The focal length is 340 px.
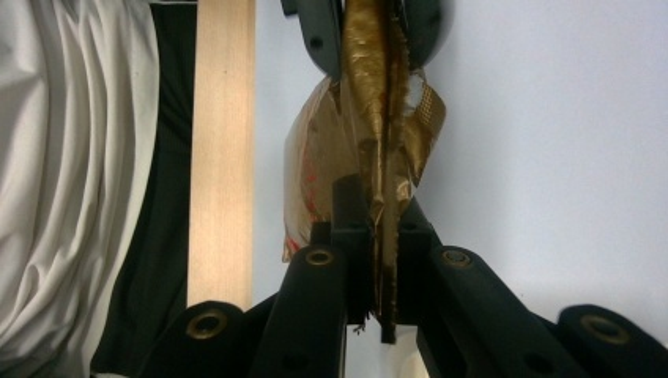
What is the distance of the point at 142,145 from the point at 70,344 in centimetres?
18.6

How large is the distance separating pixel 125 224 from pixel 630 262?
1.468 feet

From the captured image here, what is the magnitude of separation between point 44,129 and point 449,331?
336mm

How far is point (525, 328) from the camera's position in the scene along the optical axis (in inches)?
2.09

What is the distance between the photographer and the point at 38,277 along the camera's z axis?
27.5cm

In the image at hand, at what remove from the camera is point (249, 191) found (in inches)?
11.76

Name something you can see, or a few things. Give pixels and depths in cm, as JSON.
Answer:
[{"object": "foil pouch", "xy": [371, 142], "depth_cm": 7.7}]

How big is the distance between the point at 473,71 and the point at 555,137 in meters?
0.093

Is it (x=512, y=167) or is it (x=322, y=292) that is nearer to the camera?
(x=322, y=292)

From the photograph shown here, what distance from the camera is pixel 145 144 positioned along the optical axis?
31.1cm

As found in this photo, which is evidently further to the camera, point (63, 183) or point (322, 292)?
point (63, 183)

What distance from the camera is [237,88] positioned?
0.299 m

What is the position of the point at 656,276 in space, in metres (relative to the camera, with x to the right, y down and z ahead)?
(0.284, 0.077, 0.300)

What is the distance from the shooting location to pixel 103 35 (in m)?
0.299

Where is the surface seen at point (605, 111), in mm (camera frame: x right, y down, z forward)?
(241, -69, 301)

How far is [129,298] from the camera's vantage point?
1.009ft

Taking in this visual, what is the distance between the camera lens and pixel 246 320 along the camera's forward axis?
60 mm

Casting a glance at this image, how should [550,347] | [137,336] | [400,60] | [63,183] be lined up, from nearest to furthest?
[550,347] → [400,60] → [63,183] → [137,336]
